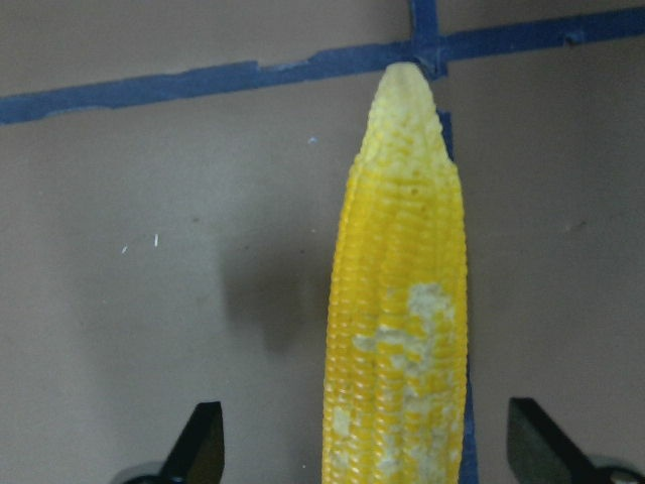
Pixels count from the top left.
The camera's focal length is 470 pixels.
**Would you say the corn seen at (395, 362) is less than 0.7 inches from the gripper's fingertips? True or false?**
false

